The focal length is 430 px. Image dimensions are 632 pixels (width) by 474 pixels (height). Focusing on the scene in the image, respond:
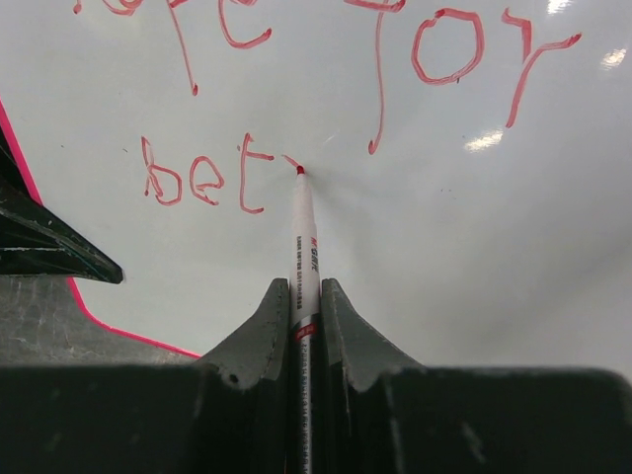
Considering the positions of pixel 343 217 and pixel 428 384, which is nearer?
pixel 428 384

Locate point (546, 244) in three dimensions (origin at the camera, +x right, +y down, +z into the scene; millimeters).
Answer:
(96, 3, 177)

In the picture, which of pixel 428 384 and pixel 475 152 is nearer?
pixel 428 384

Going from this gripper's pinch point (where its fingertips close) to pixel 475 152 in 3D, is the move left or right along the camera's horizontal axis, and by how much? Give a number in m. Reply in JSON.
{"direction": "right", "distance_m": 0.062}

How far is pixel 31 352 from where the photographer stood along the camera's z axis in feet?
1.13

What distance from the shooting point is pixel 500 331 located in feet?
0.72

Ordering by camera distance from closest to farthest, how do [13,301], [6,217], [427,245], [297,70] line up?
[297,70] < [427,245] < [6,217] < [13,301]

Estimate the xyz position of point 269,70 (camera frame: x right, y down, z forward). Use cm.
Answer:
(-1.7, -6.2, 15.9)

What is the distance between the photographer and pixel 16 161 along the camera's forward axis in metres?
0.23

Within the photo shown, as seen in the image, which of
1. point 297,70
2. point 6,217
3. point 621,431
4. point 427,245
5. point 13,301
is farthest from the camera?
point 13,301

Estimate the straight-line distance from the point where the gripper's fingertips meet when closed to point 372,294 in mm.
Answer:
82

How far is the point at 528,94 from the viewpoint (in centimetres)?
14.2

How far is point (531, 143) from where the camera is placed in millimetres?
152

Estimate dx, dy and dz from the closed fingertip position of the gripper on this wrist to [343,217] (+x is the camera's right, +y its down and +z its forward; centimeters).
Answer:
(1.5, -2.7, 4.6)

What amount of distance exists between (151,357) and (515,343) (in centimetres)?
26.7

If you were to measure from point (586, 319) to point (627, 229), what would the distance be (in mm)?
54

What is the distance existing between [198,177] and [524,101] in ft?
0.46

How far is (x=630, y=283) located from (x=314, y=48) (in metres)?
0.16

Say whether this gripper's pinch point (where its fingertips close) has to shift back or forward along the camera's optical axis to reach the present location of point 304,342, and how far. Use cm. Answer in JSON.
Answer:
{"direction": "back", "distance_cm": 3.7}

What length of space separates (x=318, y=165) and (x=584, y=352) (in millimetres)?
164

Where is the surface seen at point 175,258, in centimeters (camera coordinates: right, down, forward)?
(-8.1, 1.2, 24.6)

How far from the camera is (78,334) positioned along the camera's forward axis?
1.129 ft

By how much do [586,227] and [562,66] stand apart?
0.07m

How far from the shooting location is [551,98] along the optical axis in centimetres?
14.1

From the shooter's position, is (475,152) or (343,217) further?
(343,217)

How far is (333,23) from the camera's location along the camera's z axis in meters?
0.14

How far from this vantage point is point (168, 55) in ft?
0.54
